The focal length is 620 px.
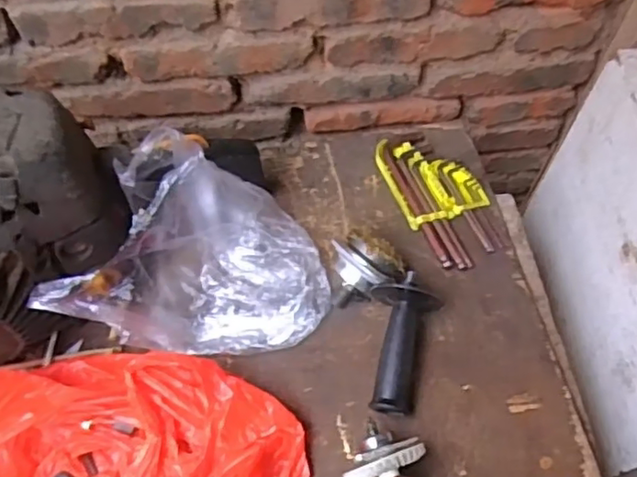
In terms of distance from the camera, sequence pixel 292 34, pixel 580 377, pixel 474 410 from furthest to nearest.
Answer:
pixel 292 34, pixel 580 377, pixel 474 410

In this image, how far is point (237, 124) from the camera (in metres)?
0.87

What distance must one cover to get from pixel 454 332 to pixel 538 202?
0.31 meters

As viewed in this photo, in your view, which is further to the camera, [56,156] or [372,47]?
[372,47]

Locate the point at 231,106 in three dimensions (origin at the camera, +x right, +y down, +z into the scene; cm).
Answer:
(-11.7, -17.8, 83.3)

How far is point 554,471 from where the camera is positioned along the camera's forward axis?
1.651ft

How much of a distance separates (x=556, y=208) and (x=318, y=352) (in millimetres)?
363

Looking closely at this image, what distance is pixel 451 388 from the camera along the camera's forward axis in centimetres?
54.4

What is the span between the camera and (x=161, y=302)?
1.960ft

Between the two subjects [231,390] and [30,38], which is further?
[30,38]

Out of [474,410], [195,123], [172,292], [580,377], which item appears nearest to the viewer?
[474,410]

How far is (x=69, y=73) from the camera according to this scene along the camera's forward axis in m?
0.76

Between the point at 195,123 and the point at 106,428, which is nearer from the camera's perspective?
the point at 106,428

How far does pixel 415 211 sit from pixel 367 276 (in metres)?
0.12

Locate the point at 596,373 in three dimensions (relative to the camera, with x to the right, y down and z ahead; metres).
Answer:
(0.294, 0.143, 0.654)

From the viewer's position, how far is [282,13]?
2.381ft

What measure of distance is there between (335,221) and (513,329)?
20.9cm

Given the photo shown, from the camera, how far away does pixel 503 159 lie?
1004mm

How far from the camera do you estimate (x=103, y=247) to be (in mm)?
557

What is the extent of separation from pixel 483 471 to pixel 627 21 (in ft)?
2.00

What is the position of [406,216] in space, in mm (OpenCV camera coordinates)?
(91, -23, 642)

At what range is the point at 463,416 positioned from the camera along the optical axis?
0.53 metres

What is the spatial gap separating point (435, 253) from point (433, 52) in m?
0.32
